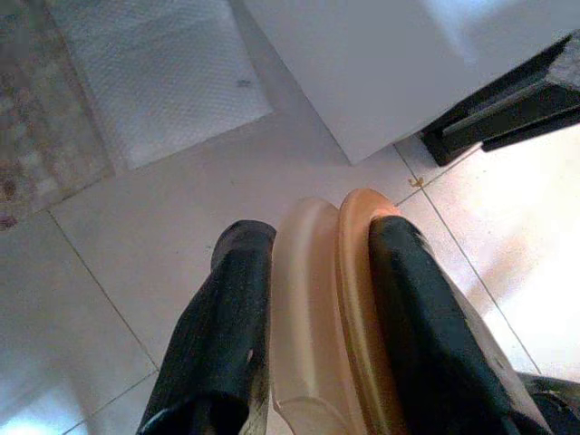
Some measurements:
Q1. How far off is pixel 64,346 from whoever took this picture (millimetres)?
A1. Maybe 613 mm.

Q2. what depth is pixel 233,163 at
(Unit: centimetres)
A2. It's roughly 66.4 cm from the lens.

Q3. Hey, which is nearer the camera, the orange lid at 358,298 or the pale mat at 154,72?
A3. The orange lid.

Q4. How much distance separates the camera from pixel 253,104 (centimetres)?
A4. Somewhere near 67.1 cm.

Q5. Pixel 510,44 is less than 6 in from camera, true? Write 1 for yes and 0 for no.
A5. 0

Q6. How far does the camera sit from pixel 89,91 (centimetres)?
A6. 63.7 cm, roughly.

